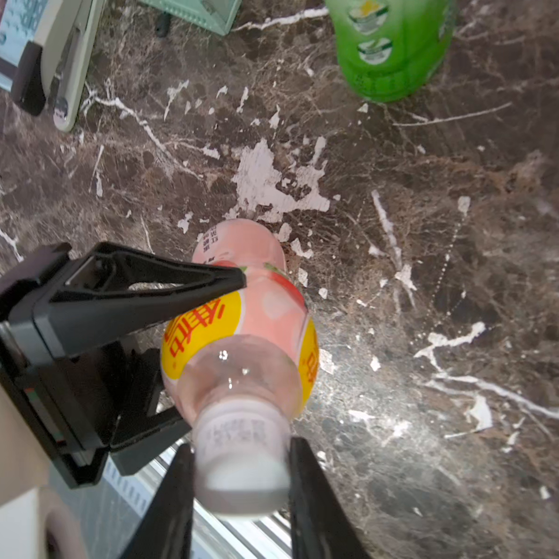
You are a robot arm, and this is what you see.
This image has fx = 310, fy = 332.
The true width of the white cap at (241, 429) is 2.5 centimeters.
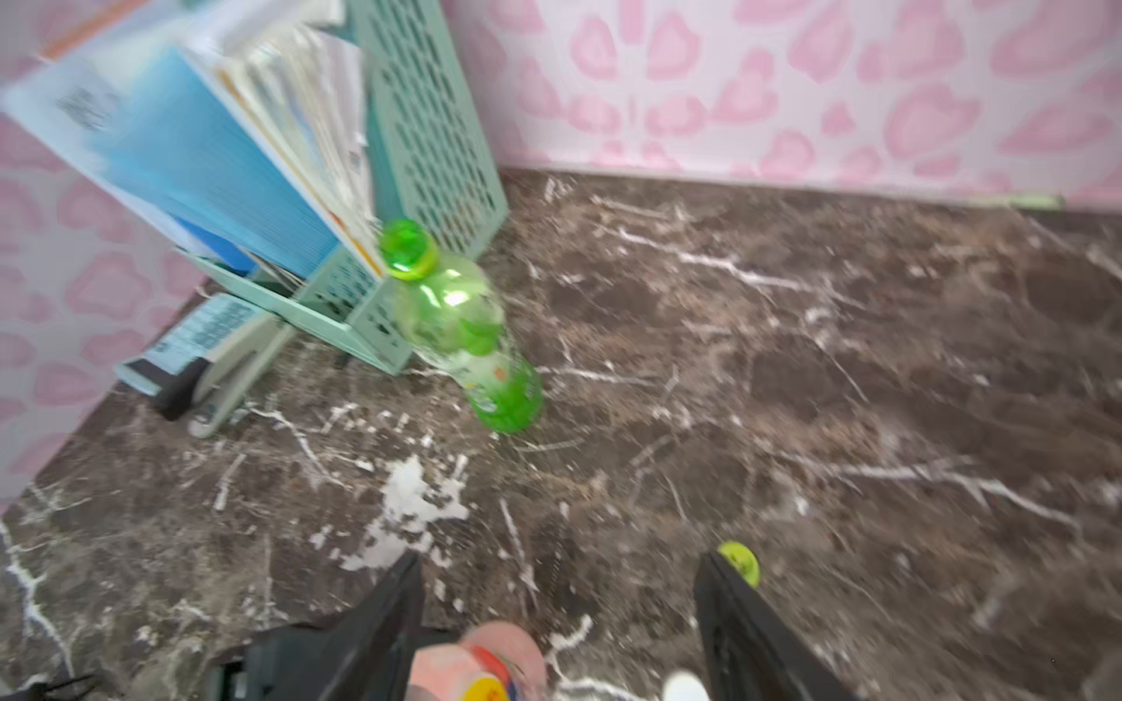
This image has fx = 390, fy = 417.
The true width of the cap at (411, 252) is 2.9 centimeters.
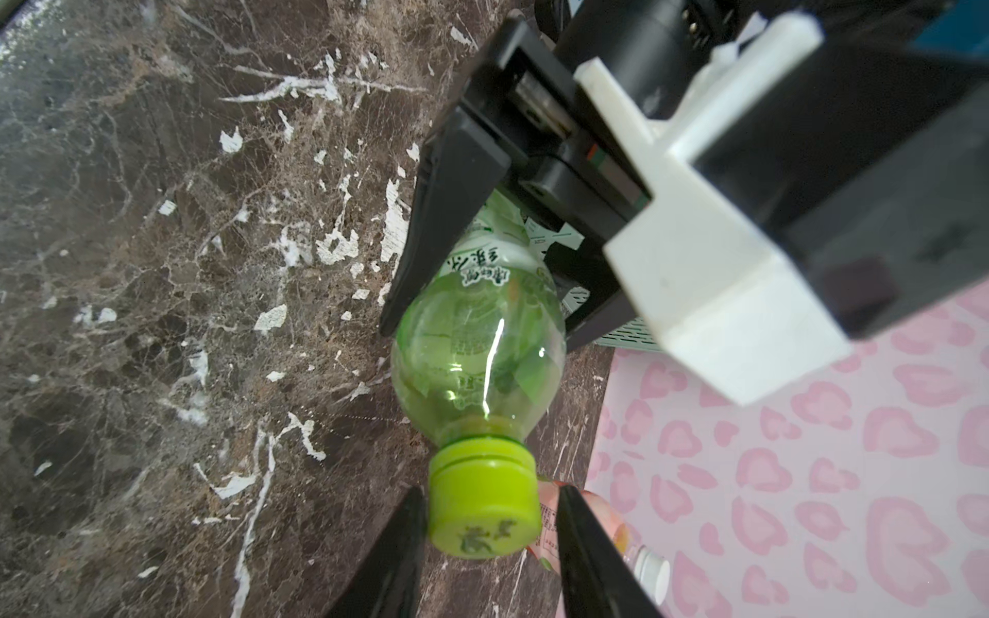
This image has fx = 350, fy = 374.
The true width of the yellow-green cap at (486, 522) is 2.7 centimeters.
